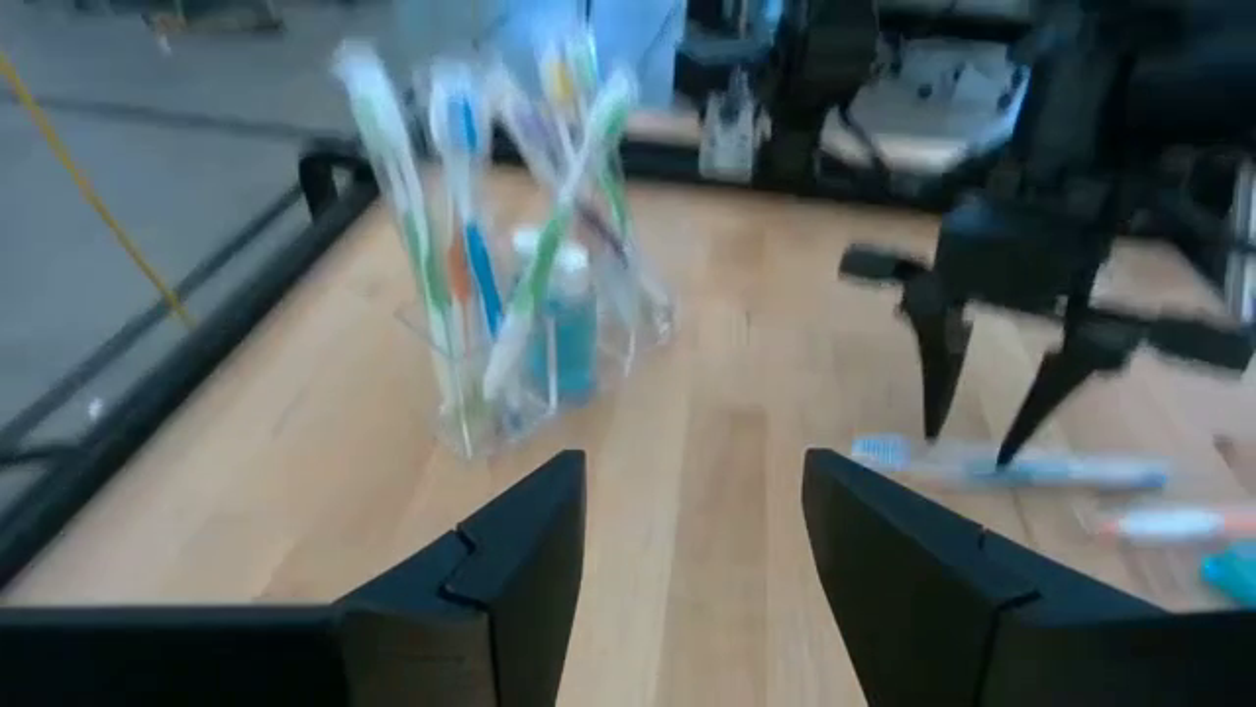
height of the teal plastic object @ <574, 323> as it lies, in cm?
7.6
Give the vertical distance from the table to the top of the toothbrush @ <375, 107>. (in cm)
19.0
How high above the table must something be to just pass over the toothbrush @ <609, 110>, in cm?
17.6
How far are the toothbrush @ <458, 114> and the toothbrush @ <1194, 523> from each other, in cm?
44.1
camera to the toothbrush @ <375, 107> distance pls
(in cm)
27.0
